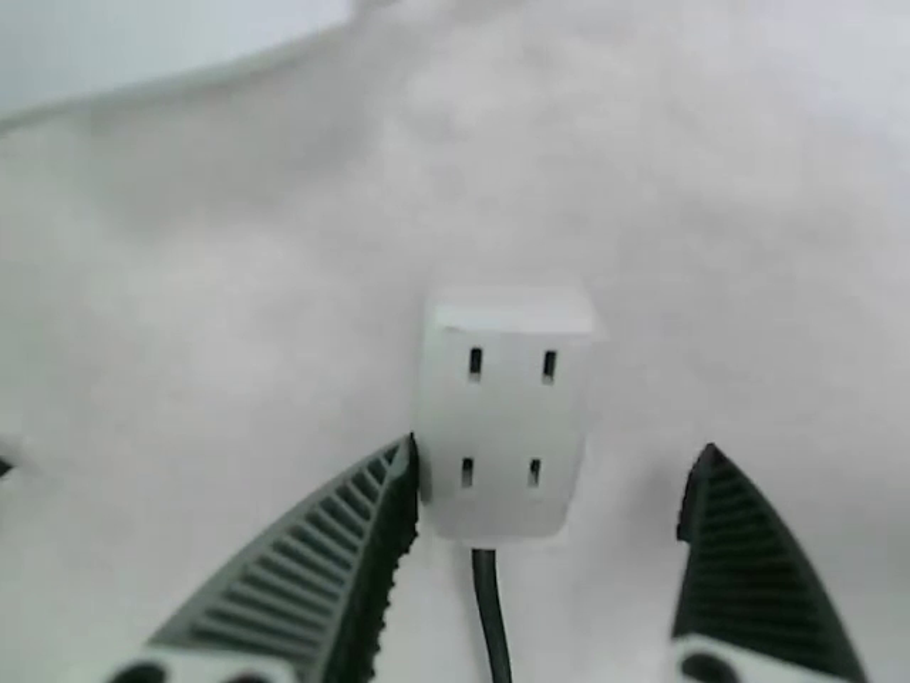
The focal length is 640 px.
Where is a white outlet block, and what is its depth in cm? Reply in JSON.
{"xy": [504, 414], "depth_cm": 11.3}
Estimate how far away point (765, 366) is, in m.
0.127
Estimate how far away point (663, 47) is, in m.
0.103
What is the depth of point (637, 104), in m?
0.107
